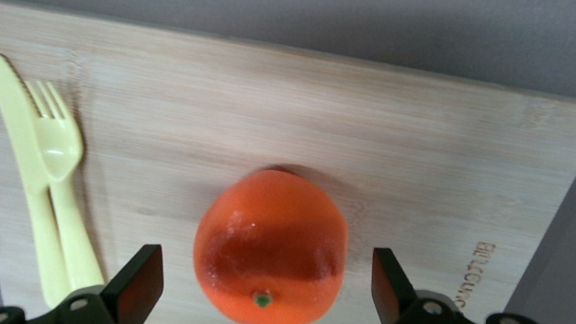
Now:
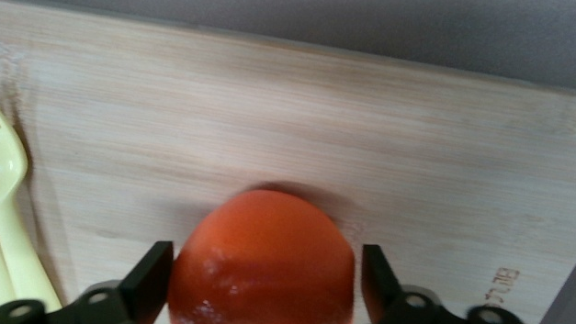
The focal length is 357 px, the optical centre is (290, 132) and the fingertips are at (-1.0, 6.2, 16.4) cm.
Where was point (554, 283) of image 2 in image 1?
[524, 255]
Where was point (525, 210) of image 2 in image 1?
[498, 191]
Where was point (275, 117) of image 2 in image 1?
[292, 111]
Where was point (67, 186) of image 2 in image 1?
[114, 170]
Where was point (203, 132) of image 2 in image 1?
[232, 124]
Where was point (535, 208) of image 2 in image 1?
[506, 190]
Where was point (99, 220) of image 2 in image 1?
[139, 199]
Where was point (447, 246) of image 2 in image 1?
[434, 222]
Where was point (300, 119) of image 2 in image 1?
[313, 114]
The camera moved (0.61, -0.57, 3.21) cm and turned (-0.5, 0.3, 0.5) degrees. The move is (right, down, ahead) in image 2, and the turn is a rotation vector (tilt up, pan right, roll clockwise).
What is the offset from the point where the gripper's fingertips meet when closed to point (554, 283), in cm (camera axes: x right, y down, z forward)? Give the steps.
Match in image 1: (524, 255)
Lens distortion: small
Corrected for the turn = (524, 255) rotated by (0.5, -0.3, -0.5) degrees = (522, 249)
Parallax in y = 249 − 283 = -34 px
Pixels from centre = 249 − 132 = 117 px
Depth = (focal length × move down − pixels from centre × move ahead) / parallax = (357 × (-0.57) − 117 × 3.21) / (-34) = (-203.49 − 375.57) / (-34) = -579.06 / (-34) = 17.0 cm
Right of the camera ≈ 12.7 cm
Down from the camera ≈ 7.3 cm
Offset = (right, down, depth) − fingertips = (12.7, 7.3, 17.0) − (-1.0, 6.2, 16.4) = (13.7, 1.1, 0.6) cm
Between the fingers? no
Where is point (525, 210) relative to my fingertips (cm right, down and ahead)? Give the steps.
Match in image 1: (498, 191)
Lens distortion: small
Corrected for the turn = (498, 191) rotated by (0.5, -0.3, -0.5) degrees = (496, 186)
Parallax in x = 496 − 525 = -29 px
Pixels from centre = 496 − 290 = 206 px
Depth = (focal length × move right − pixels from centre × move ahead) / parallax = (357 × 0.61 − 206 × 3.21) / (-29) = (217.77 − 661.26) / (-29) = -443.49 / (-29) = 15.3 cm
Right of the camera = (x − centre x) × depth / focal length = (525 − 290) × 15.3 / 357 = 10.1 cm
Down from the camera = (y − centre y) × depth / focal length = (210 − 132) × 15.3 / 357 = 3.3 cm
Offset = (right, down, depth) − fingertips = (10.1, 3.3, 15.3) − (-1.0, 6.2, 16.4) = (11.1, -2.9, -1.1) cm
Between the fingers? no
